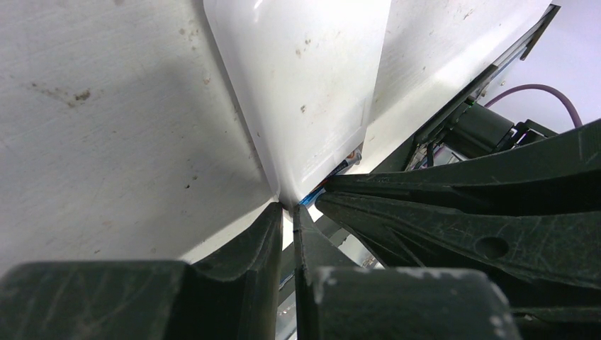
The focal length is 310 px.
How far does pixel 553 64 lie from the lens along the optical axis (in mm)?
527

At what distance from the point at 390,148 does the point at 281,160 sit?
0.603ft

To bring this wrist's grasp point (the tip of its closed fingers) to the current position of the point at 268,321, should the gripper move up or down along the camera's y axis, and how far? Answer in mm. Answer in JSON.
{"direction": "down", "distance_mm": 28}

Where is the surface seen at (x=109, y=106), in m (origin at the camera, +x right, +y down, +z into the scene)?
(-0.042, -0.015, 0.067)

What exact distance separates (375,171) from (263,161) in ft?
0.59

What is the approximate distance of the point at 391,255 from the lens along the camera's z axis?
14.3 cm

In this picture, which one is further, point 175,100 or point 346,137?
point 346,137

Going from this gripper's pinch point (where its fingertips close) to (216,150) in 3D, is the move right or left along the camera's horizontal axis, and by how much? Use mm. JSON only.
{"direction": "left", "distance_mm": 23}

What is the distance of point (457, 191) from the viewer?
0.12m

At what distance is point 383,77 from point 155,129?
128mm

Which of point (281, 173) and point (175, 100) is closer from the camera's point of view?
point (175, 100)

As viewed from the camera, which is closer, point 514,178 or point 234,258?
point 234,258

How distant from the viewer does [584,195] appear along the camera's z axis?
0.335 ft

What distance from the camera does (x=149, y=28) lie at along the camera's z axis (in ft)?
0.21

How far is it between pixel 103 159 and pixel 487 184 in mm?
127

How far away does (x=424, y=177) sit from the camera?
0.13 meters

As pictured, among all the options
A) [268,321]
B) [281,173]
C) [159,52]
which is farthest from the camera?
[281,173]

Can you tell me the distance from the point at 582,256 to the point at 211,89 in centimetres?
11.1

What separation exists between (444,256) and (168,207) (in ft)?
0.33

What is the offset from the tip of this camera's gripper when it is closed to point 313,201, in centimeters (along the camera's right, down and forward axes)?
(1.3, -0.3, 0.8)

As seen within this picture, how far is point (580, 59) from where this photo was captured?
19.59 inches

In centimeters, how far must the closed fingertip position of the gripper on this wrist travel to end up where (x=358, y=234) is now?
3.7

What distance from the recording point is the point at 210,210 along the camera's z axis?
0.12m

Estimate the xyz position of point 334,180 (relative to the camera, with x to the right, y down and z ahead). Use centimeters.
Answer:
(1.8, 0.4, 15.5)

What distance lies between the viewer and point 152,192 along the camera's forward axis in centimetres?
9.3

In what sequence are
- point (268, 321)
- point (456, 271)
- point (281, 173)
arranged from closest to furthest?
1. point (456, 271)
2. point (268, 321)
3. point (281, 173)

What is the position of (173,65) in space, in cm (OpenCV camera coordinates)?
(-3.0, -2.6, 7.3)
